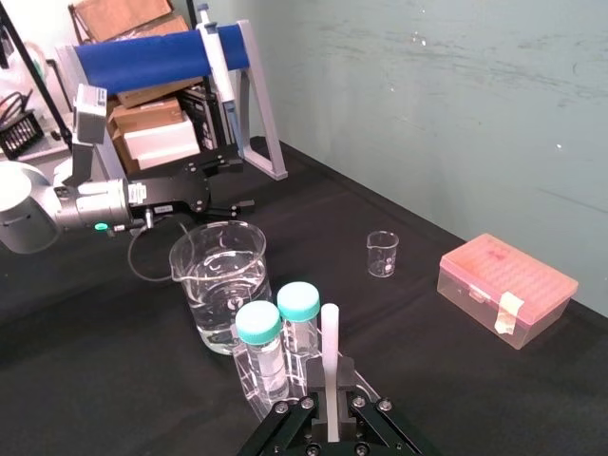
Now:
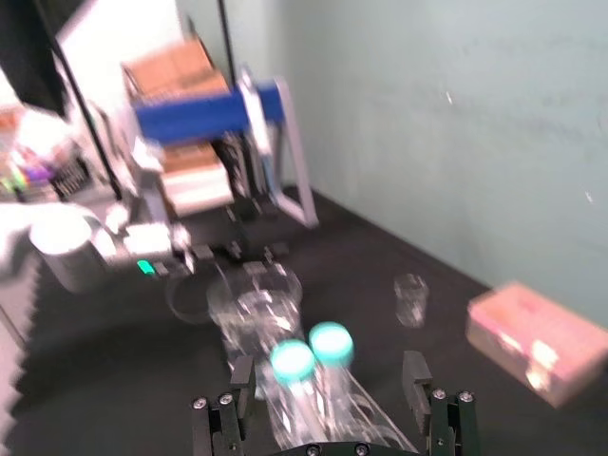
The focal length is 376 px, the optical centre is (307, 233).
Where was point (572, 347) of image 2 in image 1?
[536, 293]
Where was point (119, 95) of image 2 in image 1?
[66, 39]
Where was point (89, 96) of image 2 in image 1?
[29, 38]
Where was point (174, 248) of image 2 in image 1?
[129, 204]
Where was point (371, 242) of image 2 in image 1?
[342, 195]
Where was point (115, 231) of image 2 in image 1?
[59, 186]
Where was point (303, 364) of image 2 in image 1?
[268, 320]
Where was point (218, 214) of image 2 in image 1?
[179, 168]
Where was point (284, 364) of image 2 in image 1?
[248, 322]
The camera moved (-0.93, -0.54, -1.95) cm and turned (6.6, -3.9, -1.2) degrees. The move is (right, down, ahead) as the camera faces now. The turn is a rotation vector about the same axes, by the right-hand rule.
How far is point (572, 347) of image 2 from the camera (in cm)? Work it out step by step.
Same point in image 1: (536, 293)
Lens distortion: small
Without the rotation = (536, 293) rotated by (-6.6, 3.9, 1.2) degrees = (578, 348)
Disparity in x = 578 - 572 = 6 px, too small to triangulate
Estimated depth ≈ 37.8 cm
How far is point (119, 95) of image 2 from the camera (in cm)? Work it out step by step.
Same point in image 1: (66, 39)
Lens distortion: small
Without the rotation = (66, 39) rotated by (-6.6, 3.9, 1.2) degrees = (115, 93)
Disparity in x = 115 - 119 = -4 px, too small to triangulate
Estimated depth ≈ 240.9 cm
